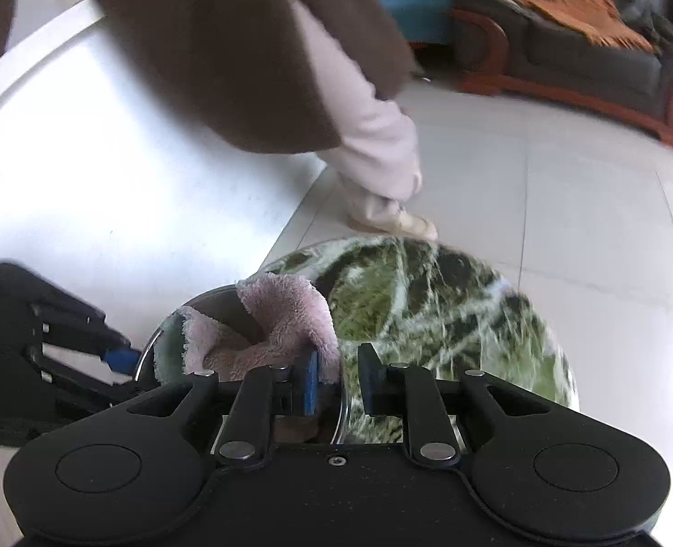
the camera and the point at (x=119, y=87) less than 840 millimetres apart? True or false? true
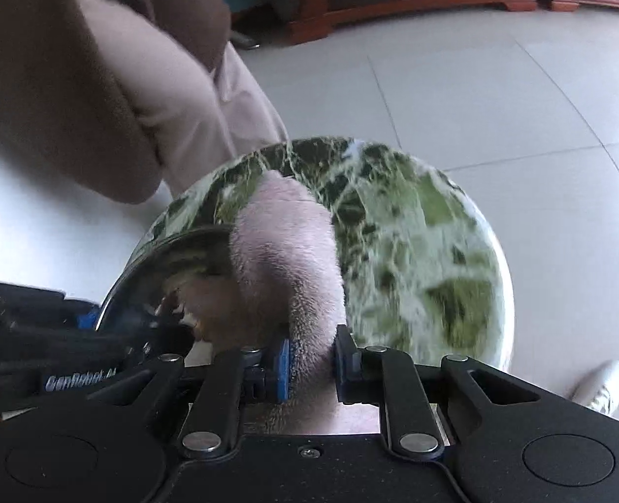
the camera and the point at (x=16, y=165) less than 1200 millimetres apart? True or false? true
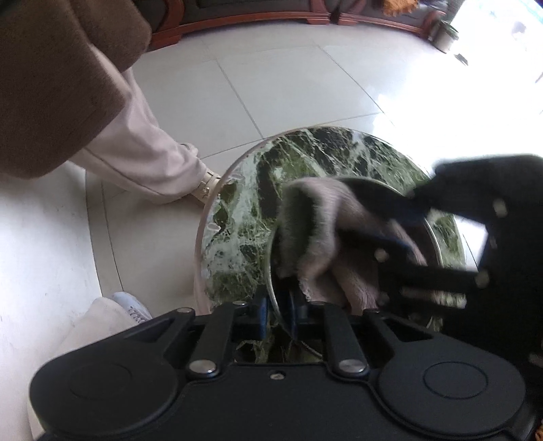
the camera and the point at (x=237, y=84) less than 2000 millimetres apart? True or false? true
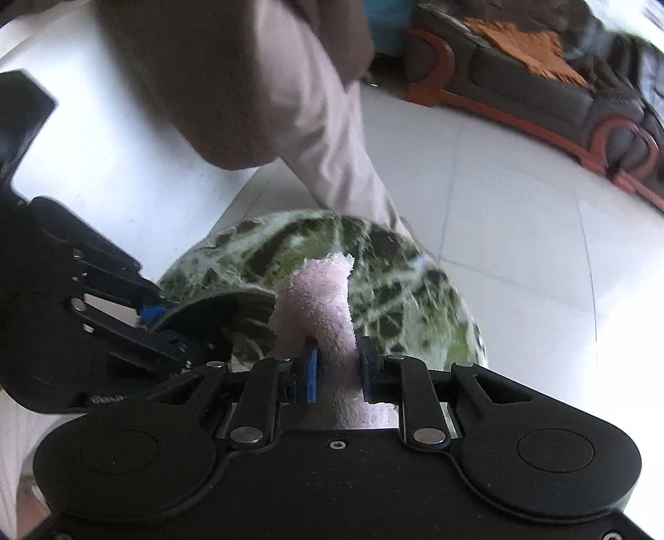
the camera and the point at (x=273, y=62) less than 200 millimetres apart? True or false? false
